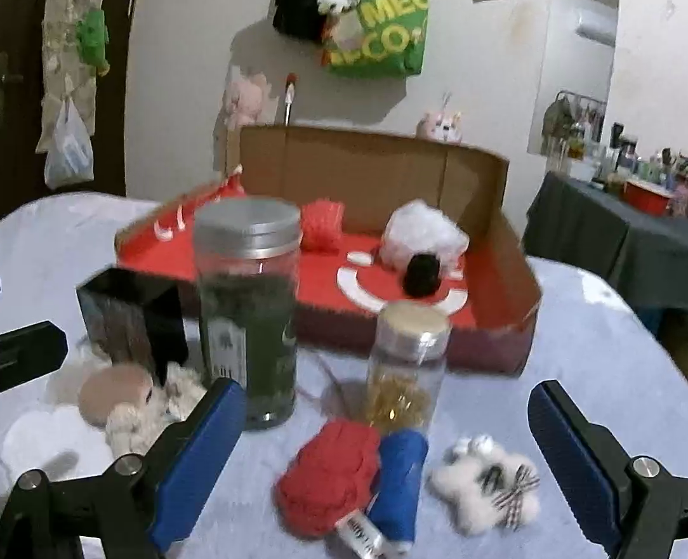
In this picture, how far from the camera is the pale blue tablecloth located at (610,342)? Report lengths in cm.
About 32.4 cm.
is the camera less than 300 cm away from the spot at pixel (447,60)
yes
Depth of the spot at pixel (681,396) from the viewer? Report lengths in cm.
That's 24.2 cm.
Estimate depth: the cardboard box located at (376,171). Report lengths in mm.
Estimated at 488 mm.
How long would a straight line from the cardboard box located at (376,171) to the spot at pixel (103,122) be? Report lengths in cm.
~153.5 cm
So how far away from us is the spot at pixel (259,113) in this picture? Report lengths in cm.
It's roughly 137.2 cm from the lens.
